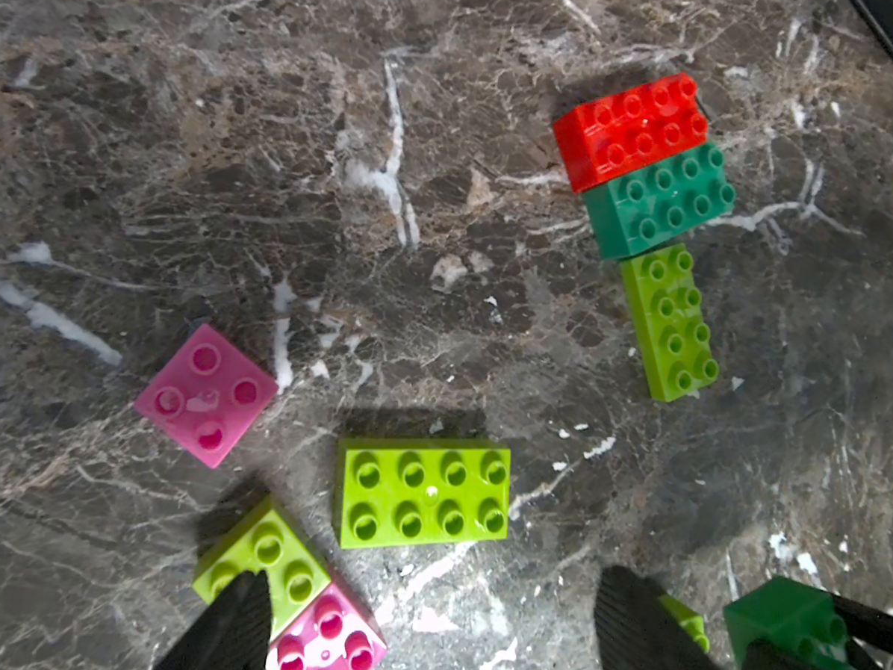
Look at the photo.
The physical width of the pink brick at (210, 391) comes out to 3.1 cm.
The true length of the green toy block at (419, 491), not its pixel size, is 6.5 cm.
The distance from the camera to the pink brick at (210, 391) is 16.0 cm.
